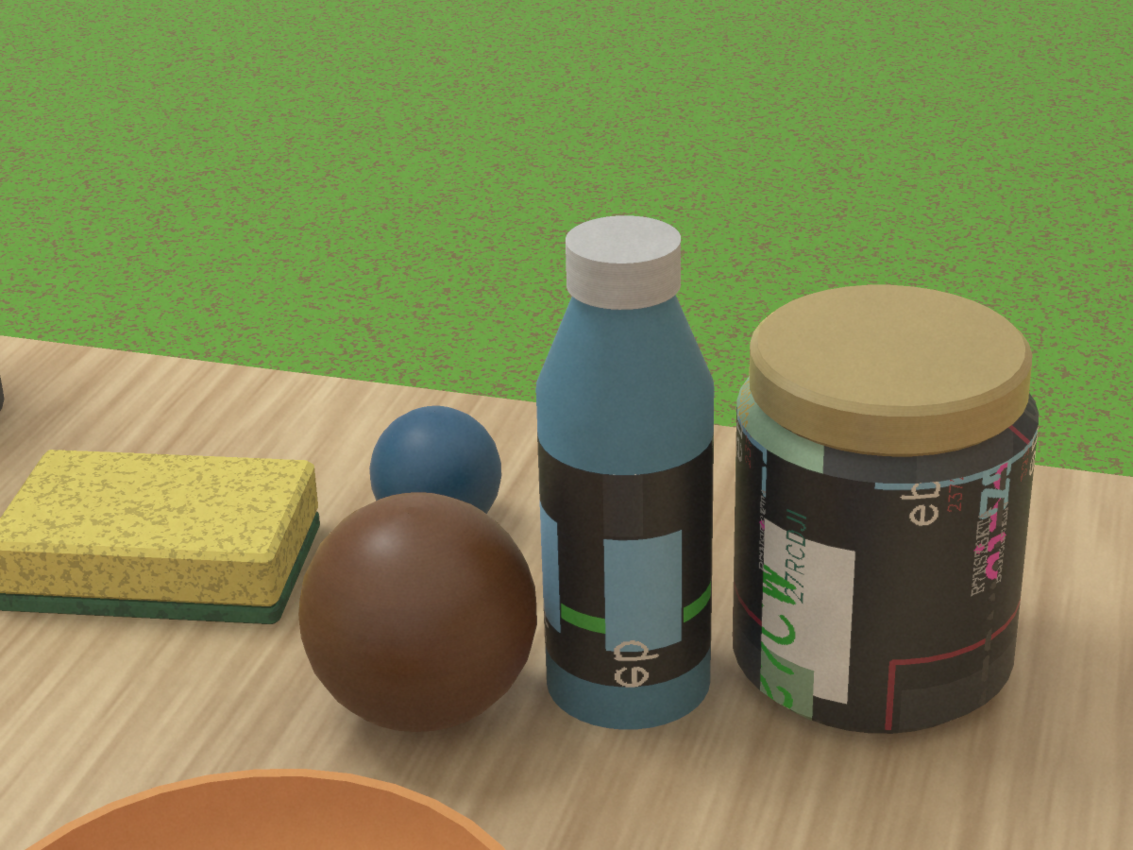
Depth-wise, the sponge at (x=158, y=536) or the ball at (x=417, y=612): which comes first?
The ball.

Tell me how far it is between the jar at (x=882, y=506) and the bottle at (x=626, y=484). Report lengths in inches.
Around 2.6 inches.

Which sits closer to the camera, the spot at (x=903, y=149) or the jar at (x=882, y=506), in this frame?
The jar at (x=882, y=506).

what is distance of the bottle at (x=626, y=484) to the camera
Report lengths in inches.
Around 21.1 inches.

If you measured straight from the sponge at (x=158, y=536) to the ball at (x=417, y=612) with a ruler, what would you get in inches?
Around 4.8 inches.

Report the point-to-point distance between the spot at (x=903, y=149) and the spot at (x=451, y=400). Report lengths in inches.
Around 84.6 inches.

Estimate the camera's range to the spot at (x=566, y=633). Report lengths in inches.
Around 22.4 inches.

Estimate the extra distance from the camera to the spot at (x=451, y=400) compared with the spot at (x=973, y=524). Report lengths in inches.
Around 8.3 inches.

